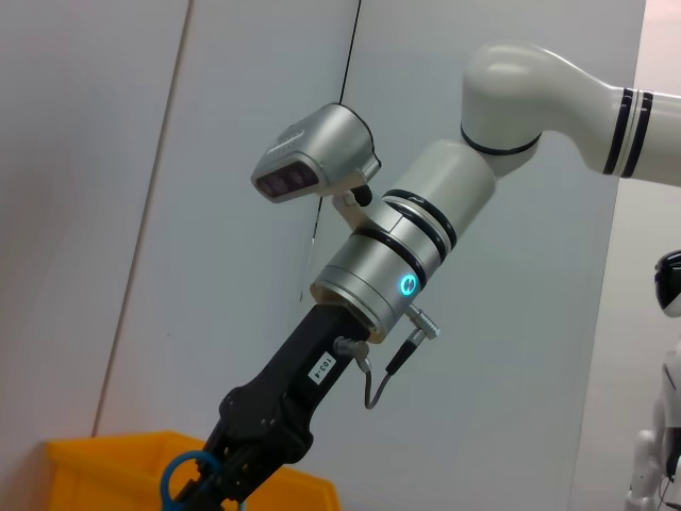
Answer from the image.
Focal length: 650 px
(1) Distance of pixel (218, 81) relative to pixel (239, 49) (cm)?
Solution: Around 5.2 cm.
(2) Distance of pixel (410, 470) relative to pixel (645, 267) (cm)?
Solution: Around 191.9 cm.
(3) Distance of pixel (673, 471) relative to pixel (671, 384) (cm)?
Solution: Around 25.2 cm.
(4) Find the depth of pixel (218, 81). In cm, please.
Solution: That's 66.1 cm.
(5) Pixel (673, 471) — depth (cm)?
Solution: I'd say 177.6 cm.
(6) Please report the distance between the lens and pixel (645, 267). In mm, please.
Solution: It's about 2448 mm away.
